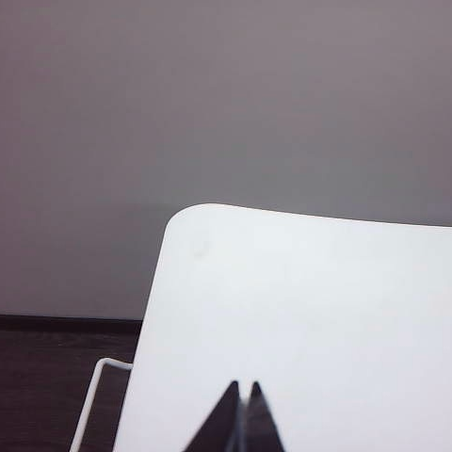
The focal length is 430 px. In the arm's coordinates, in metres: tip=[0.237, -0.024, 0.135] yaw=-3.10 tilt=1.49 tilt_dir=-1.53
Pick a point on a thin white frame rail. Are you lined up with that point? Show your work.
Thin white frame rail: at (89, 406)
Spot straight below the gripper: below the image
Offset right in the image: about -0.111 m
Offset up in the image: about 0.114 m
Image right, in the arm's axes = (cos(yaw), sin(yaw)) = (cos(-3.10), sin(-3.10)) = (-0.999, -0.042)
Image up, in the arm's axes = (-sin(yaw), cos(yaw)) = (0.042, -0.999)
Move = offset right * image right + offset up * image up = -0.111 * (-0.999, -0.042) + 0.114 * (0.042, -0.999) = (0.116, -0.109) m
Target = tip + move = (0.237, -0.024) + (0.116, -0.109) = (0.353, -0.133) m
Distance to move = sqrt(0.116^2 + (-0.109)^2) = 0.159 m
Lined up (within 0.02 m)? 0.159 >= 0.02, so no
